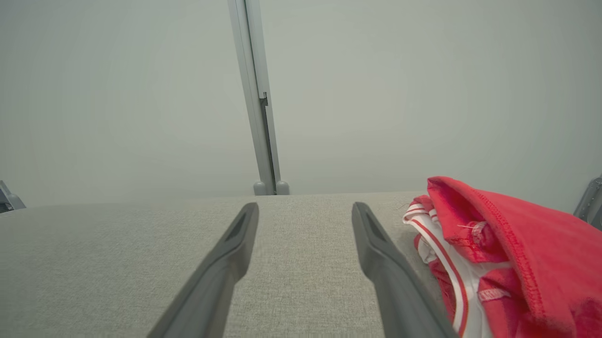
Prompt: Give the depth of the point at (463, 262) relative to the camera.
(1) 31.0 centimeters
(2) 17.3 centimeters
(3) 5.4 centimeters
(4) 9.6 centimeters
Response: (2) 17.3 centimeters

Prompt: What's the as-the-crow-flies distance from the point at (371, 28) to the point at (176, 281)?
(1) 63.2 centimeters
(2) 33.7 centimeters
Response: (1) 63.2 centimeters

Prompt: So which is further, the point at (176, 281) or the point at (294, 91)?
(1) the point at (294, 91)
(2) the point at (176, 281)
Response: (1) the point at (294, 91)

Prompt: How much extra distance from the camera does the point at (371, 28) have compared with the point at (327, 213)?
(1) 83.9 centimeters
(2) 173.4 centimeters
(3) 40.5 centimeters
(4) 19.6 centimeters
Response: (4) 19.6 centimeters

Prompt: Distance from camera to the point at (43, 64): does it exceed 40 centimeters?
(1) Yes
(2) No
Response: (1) Yes

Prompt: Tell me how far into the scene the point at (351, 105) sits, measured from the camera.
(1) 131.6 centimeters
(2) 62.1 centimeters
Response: (2) 62.1 centimeters

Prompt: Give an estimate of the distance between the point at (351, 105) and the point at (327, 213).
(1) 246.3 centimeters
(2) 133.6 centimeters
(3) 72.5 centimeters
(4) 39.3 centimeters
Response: (4) 39.3 centimeters

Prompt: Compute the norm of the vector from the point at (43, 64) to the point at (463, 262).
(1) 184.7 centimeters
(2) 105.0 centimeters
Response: (2) 105.0 centimeters

